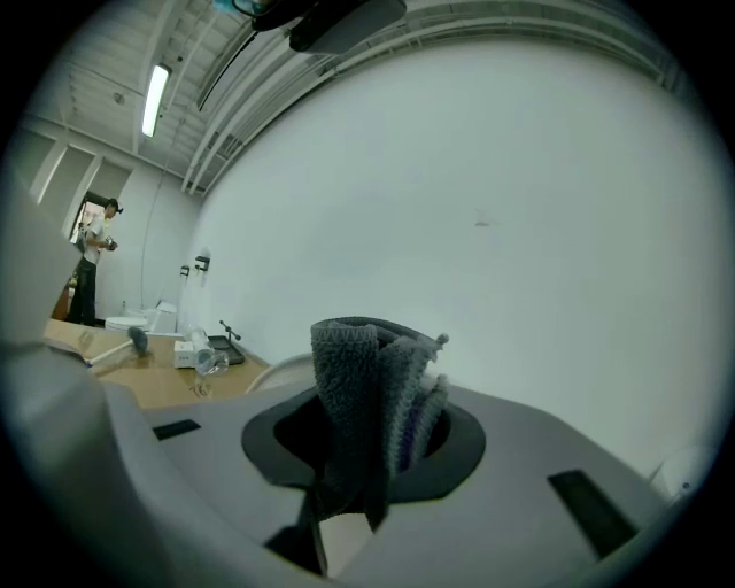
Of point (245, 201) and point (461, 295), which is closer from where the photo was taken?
point (461, 295)

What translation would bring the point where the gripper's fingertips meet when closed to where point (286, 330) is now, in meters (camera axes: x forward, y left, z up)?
(0.378, 0.236, -0.065)

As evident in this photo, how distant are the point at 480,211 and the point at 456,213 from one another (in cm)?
5.1

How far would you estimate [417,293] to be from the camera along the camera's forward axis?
0.34 metres

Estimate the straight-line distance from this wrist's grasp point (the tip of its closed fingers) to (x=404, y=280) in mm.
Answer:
271

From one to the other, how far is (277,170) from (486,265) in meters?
1.09

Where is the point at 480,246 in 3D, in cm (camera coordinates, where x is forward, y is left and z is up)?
(29.5, -21.9, 8.6)

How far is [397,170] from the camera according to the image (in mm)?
418

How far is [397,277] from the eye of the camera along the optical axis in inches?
14.24

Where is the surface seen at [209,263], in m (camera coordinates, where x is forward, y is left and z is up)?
(1.052, 1.216, 0.209)

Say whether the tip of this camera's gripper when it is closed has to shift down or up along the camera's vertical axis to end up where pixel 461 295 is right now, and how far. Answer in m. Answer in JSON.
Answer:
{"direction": "up", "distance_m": 0.044}

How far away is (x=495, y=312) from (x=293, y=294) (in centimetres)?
50.8

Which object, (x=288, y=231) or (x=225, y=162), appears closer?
(x=288, y=231)

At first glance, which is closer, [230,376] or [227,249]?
[230,376]

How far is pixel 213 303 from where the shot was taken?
0.85 m

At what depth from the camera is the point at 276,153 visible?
2.911ft

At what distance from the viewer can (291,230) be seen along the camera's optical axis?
0.58 metres

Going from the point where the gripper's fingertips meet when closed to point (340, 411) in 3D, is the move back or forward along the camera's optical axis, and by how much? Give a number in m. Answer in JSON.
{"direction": "back", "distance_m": 0.036}

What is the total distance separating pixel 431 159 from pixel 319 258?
411 mm

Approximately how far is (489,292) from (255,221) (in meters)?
0.99

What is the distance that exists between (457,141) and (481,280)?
0.40 m

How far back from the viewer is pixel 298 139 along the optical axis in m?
0.79

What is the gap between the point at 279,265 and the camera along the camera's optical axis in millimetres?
562

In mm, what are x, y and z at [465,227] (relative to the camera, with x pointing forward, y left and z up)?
(314, -200, 128)

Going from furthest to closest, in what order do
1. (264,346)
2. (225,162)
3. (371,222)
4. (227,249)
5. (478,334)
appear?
(225,162)
(227,249)
(264,346)
(371,222)
(478,334)

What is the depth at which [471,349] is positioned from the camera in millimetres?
271

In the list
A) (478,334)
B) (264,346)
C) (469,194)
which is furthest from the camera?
(264,346)
